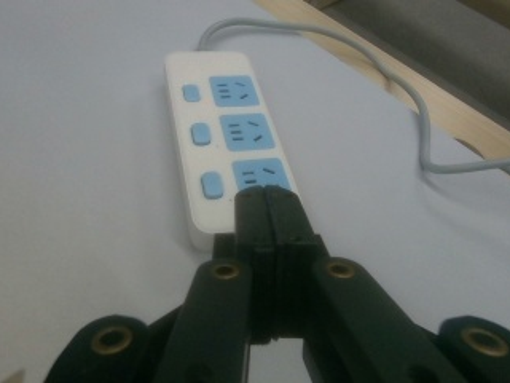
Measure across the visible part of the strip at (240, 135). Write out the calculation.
True span ≈ 7.2 cm
Edges: (178, 146), (275, 129)
Apparent span = √((275 - 178)² + (146 - 129)²) = 98 px
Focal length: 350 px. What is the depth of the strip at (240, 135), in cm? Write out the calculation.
Distance from the camera = focal length · true span / apparent span = 350 · 7.2 / 98 = 25.7 cm
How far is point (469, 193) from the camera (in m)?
0.288
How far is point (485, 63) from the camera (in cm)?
167.3
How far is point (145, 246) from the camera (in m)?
0.219
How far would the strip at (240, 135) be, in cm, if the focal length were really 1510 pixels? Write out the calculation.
Distance from the camera = focal length · true span / apparent span = 1510 · 7.2 / 98 = 110.9 cm
